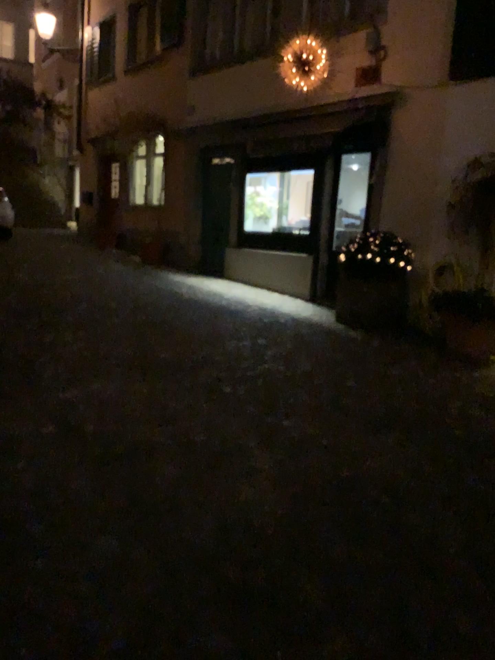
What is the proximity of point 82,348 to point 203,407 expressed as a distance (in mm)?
1575

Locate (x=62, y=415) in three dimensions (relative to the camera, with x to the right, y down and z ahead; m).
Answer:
(-1.14, 0.57, 3.42)

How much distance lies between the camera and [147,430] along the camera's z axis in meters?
3.29

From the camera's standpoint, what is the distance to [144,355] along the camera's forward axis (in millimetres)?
4707

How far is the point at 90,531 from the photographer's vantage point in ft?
7.44

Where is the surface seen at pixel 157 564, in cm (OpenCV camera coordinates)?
(-34, 92, 212)

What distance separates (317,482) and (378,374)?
7.03ft

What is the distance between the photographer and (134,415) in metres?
3.50

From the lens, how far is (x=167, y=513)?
2.47 meters

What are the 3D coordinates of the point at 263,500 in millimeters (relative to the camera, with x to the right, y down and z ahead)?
(78, 840, 2625)

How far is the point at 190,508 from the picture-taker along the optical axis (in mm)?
2521

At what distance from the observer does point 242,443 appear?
3221 mm

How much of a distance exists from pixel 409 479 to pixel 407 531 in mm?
512

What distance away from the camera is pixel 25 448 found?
9.57ft

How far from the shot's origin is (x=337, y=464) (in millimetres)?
3049
